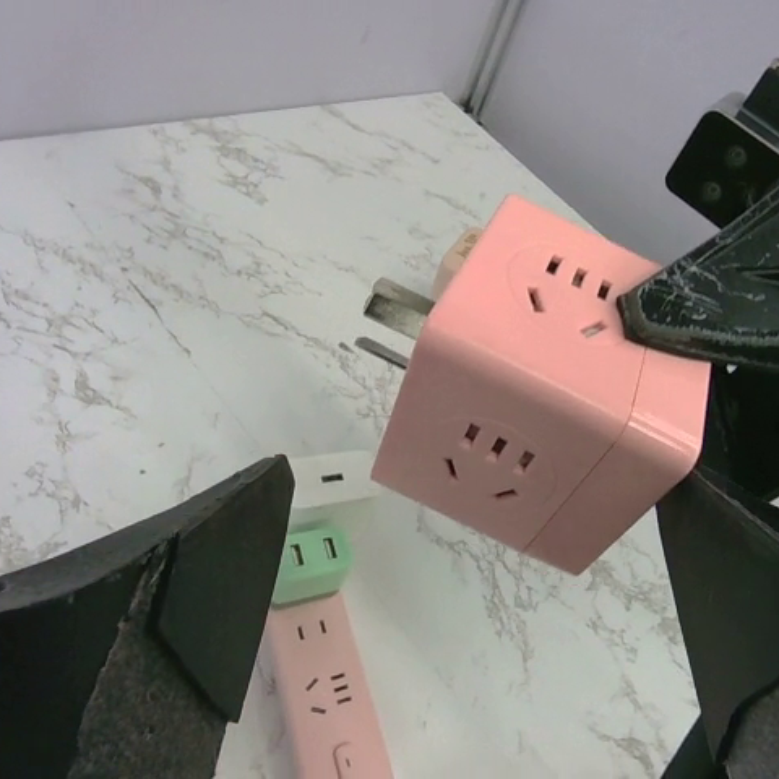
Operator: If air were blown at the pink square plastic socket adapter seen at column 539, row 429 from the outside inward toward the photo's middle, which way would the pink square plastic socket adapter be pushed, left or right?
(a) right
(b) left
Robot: (b) left
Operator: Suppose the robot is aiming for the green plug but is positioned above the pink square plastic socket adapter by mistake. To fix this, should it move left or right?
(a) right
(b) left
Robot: (b) left
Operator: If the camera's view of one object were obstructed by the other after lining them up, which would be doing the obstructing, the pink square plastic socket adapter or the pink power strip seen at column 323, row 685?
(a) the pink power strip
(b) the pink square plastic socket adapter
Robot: (b) the pink square plastic socket adapter
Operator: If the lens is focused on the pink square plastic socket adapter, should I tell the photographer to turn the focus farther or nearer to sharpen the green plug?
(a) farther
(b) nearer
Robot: (a) farther
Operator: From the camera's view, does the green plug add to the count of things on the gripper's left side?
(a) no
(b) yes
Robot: (b) yes
